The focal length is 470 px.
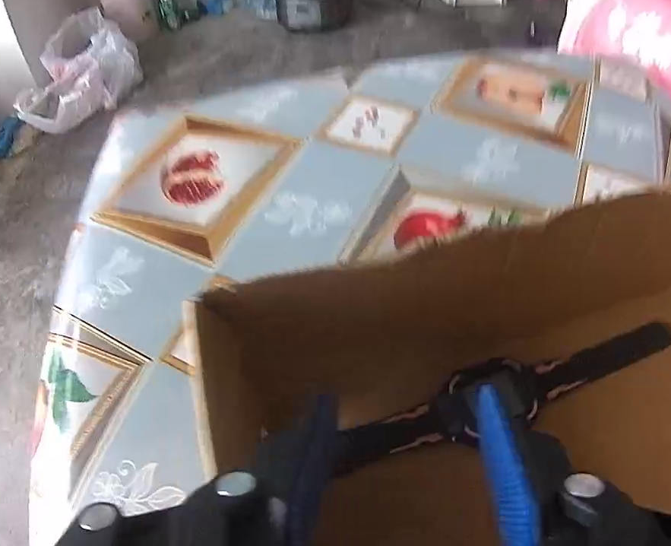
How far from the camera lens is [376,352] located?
0.213 metres

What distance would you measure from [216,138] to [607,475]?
369 millimetres

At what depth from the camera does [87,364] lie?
261mm

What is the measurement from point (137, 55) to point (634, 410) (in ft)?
5.038

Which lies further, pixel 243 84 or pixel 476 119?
pixel 243 84

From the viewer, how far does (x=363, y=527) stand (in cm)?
19.7

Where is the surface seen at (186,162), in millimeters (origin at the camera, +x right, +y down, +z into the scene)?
(-122, -89, 359)

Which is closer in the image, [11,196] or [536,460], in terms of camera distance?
[536,460]

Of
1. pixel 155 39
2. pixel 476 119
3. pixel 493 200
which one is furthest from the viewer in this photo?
pixel 155 39

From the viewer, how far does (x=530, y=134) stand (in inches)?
13.80

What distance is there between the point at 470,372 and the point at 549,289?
0.192ft

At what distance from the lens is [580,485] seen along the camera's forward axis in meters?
0.069

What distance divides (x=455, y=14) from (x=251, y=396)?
164.1 cm

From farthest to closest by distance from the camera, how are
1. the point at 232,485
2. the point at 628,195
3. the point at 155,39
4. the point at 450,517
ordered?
the point at 155,39 → the point at 450,517 → the point at 628,195 → the point at 232,485

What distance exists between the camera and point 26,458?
2.231ft

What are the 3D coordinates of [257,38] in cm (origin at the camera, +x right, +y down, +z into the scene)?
(-27.5, -75.7, 137.5)

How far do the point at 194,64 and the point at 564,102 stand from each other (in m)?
1.248

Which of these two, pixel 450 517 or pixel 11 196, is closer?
pixel 450 517

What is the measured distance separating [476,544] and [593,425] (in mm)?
90

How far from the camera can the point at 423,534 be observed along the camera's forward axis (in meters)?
0.192

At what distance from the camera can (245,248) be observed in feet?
0.994

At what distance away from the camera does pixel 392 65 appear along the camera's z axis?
0.416m

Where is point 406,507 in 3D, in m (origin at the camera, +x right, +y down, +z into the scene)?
(0.031, 0.111, 0.200)
